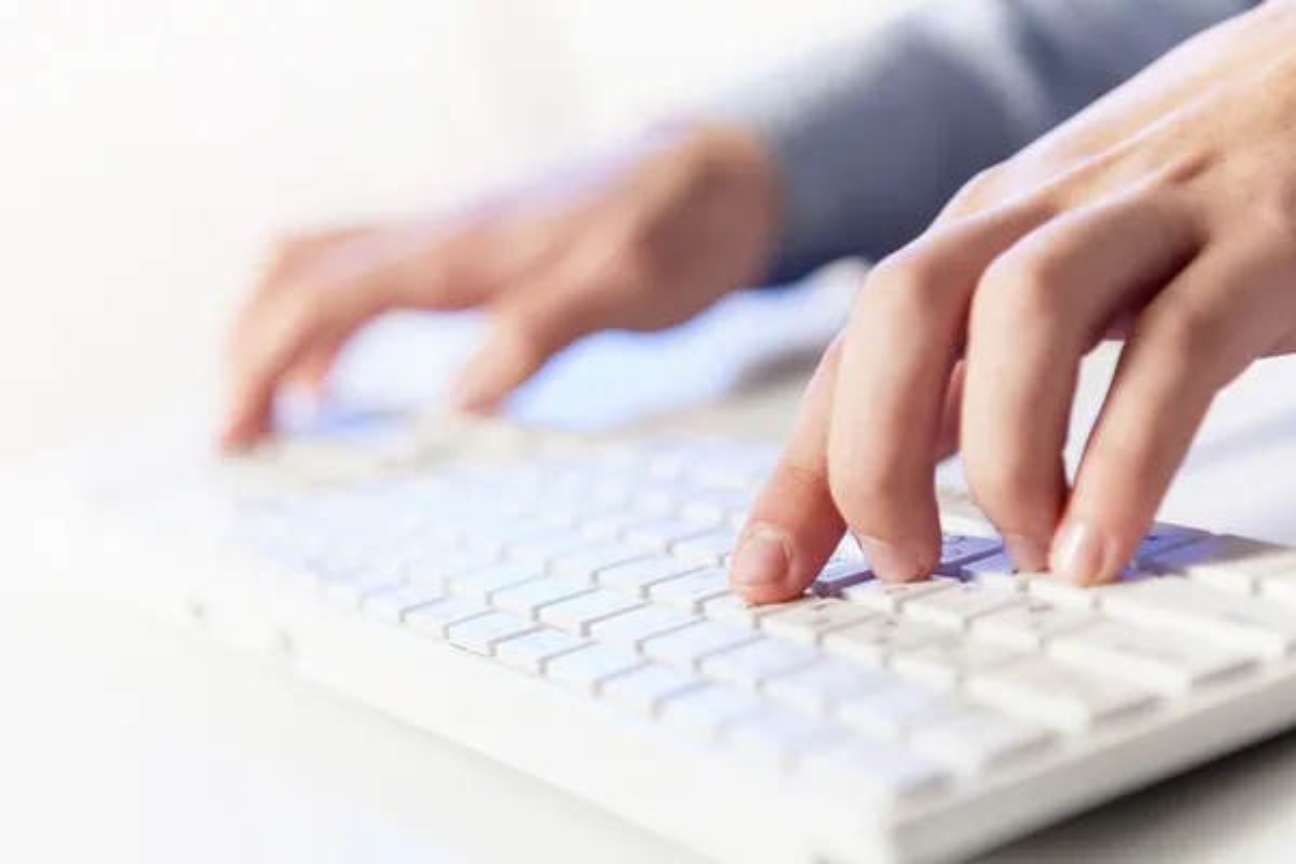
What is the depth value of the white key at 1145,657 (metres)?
Depth: 0.379m.
